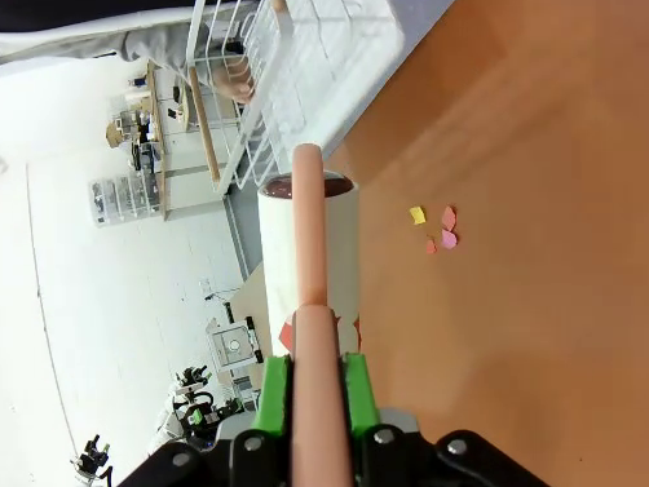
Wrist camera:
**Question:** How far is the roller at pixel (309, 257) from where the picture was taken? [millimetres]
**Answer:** Estimated at 169 millimetres.

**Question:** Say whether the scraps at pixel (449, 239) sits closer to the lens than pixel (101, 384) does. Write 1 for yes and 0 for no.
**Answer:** 1

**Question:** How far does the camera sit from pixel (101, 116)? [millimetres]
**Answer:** It's about 5259 millimetres away.

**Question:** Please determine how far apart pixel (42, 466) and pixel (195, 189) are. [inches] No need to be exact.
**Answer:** Looks like 154 inches.

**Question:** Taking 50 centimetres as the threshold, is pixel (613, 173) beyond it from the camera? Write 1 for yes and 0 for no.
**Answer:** 0

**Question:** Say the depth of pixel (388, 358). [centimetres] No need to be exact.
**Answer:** It's roughly 77 centimetres from the lens.

